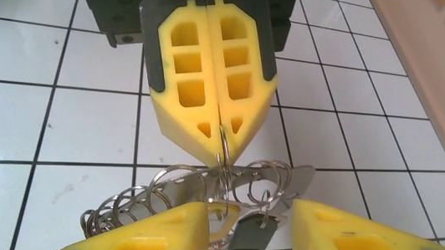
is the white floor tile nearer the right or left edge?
Left
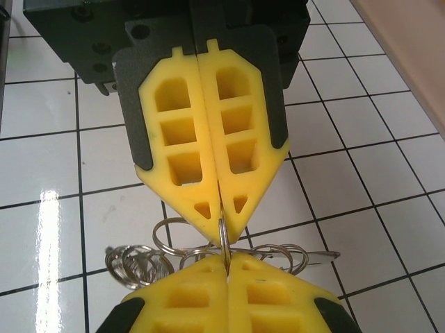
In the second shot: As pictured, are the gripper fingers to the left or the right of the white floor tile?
Left
